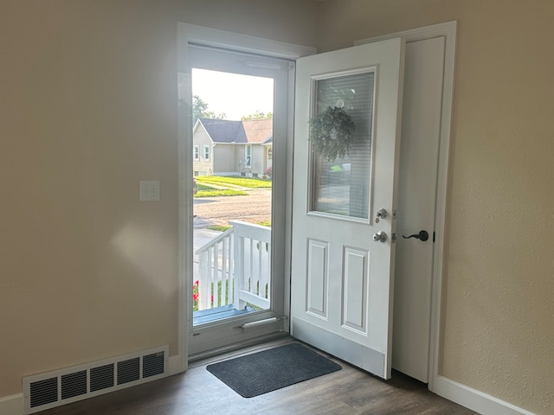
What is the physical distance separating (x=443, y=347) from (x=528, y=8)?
1.83 metres

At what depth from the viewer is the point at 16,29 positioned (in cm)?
233

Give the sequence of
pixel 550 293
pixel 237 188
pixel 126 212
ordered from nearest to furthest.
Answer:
1. pixel 550 293
2. pixel 126 212
3. pixel 237 188

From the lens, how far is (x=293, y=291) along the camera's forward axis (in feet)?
11.7

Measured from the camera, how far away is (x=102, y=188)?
8.70 feet

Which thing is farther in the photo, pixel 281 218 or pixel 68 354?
pixel 281 218

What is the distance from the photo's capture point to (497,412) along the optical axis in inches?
100

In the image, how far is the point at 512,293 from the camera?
8.07 ft

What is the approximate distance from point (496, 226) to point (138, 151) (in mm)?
1977

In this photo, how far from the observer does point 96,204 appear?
2.64m

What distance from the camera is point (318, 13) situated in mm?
3486

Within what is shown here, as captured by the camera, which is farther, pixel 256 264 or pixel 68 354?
pixel 256 264

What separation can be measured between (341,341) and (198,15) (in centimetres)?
225

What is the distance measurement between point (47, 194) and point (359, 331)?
1983 millimetres

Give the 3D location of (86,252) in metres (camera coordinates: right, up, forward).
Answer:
(-1.03, -0.24, 2.63)

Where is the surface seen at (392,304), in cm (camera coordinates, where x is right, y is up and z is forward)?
(69, -58, 290)

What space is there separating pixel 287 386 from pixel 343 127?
5.31ft

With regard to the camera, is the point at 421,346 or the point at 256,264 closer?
the point at 421,346

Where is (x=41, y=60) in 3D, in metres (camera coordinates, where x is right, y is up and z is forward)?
(-1.16, 0.73, 2.41)

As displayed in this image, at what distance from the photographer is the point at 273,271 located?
12.0ft

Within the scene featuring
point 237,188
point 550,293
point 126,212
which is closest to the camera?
point 550,293

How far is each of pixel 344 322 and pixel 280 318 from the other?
26.6 inches

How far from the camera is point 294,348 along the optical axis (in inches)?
135
